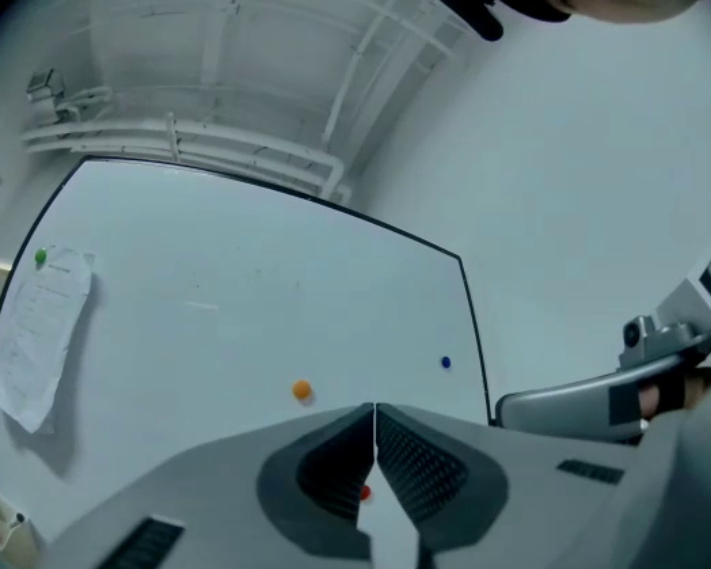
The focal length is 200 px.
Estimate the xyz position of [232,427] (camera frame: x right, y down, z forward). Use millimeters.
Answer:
(-180, 199, 231)

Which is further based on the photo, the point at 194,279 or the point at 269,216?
the point at 269,216

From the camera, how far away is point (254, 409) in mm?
256

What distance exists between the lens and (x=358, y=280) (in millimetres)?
442

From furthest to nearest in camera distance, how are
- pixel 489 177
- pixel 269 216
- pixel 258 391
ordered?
pixel 489 177 > pixel 269 216 > pixel 258 391

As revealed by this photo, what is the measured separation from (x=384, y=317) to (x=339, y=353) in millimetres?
131

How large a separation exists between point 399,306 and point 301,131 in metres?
2.090

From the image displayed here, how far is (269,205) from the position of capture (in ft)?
1.374

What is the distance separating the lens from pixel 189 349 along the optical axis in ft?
0.823

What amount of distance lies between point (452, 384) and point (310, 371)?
13.85 inches

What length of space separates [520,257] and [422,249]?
0.328 m

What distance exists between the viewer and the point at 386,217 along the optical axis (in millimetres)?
1400

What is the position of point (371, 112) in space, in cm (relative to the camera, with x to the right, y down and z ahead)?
(10.8, -148.0, 148.4)

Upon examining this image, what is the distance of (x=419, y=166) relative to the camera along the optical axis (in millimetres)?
1157

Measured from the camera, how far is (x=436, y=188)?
987mm

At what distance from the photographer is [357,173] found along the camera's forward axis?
210.0 cm

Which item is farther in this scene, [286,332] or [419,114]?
[419,114]

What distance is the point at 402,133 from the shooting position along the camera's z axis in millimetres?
1462

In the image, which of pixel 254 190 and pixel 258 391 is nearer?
pixel 258 391

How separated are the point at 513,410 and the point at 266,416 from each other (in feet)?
1.015

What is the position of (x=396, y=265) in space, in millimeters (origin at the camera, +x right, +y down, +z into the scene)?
(105, -50, 517)

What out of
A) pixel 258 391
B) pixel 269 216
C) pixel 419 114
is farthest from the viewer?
pixel 419 114

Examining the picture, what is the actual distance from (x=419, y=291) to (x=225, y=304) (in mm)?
434
